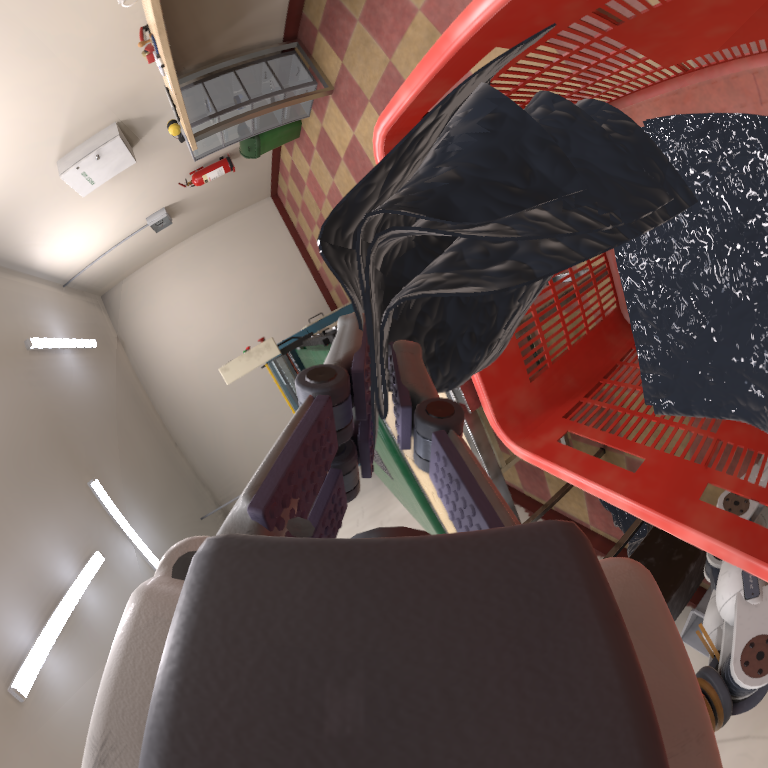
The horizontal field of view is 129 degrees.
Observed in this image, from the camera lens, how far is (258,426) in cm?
408.8

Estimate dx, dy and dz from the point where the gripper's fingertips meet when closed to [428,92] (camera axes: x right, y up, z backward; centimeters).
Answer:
(3.8, 24.2, -7.8)

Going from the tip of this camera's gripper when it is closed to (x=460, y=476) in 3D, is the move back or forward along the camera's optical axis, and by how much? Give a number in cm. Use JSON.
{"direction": "back", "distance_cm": 5.6}

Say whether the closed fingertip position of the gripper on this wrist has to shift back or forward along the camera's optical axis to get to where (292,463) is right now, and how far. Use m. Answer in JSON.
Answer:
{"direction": "back", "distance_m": 0.068}

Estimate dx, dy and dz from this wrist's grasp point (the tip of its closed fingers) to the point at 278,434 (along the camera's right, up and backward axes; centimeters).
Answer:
(-134.2, -64.4, -404.6)

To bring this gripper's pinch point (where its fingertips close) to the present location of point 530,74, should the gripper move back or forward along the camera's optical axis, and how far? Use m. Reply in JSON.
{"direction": "forward", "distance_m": 0.062}

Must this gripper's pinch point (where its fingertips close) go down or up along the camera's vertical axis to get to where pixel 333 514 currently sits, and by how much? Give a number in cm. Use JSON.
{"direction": "down", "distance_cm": 3.8}

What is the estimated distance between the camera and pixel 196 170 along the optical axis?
2300mm

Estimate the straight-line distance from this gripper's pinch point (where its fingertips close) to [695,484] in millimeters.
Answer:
306

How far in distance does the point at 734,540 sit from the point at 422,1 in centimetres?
158.3

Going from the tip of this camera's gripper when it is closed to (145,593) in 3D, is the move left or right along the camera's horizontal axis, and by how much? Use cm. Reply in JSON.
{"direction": "left", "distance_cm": 3.3}

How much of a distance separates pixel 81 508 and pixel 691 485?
2735 millimetres

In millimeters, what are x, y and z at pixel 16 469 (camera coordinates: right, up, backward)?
(-2091, -486, -1081)

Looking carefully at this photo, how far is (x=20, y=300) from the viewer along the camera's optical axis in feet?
5.103

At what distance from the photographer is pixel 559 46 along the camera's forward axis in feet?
0.477

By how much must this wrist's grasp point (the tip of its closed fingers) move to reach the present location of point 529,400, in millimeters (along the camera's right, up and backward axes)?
(196, -24, -296)

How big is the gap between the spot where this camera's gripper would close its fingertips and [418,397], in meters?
0.029

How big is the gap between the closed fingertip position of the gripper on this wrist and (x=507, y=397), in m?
0.330

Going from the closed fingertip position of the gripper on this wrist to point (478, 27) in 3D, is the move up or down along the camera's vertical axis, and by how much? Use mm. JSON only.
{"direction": "up", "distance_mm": 224}

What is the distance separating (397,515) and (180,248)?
3.963m
